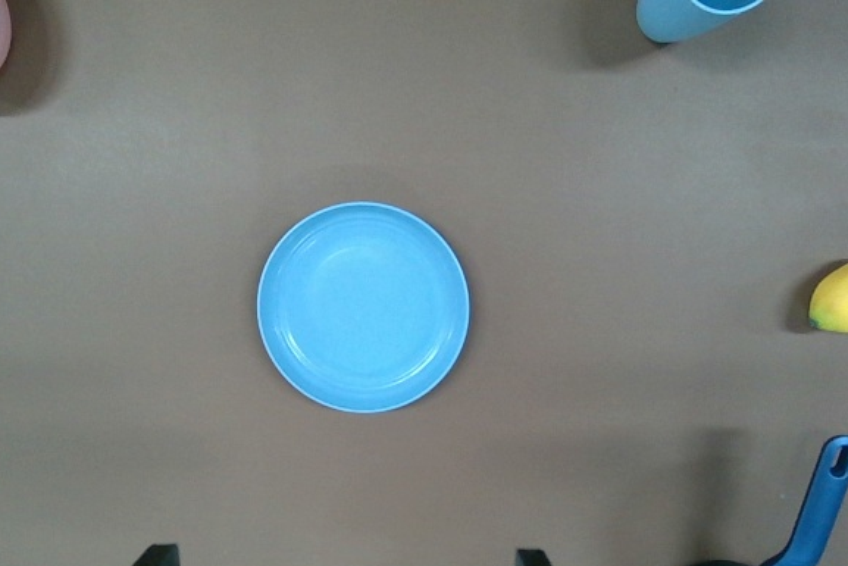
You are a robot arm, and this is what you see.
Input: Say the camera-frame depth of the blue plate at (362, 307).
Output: ~55.0 cm
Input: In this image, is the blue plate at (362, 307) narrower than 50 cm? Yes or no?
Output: Yes
